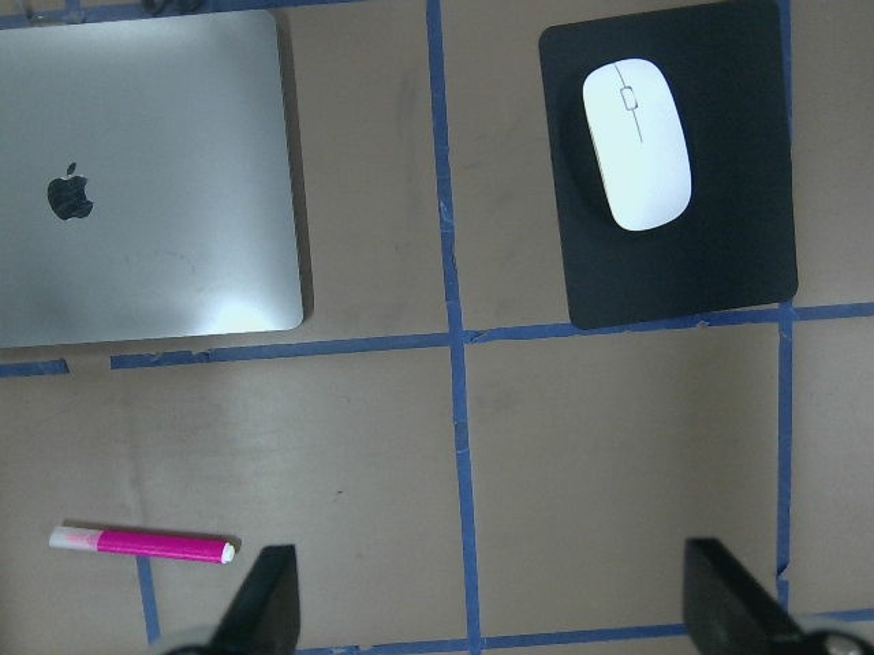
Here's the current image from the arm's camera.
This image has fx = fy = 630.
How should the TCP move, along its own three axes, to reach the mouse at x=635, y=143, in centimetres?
Shift 11.5 cm to the right, 15.4 cm up and 26.7 cm forward.
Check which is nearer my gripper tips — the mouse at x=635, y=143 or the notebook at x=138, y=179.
closer: the mouse
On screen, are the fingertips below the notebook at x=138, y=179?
Yes.
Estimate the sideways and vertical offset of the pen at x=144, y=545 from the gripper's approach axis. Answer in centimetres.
To line the gripper up with the pen at x=144, y=545 in its own frame, it should move 23.2 cm to the left and 13.1 cm down.
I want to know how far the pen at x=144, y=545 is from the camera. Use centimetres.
I'd say 46.6 cm.
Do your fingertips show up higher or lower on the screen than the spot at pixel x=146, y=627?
In the camera image, the fingertips appear higher than the spot at pixel x=146, y=627.
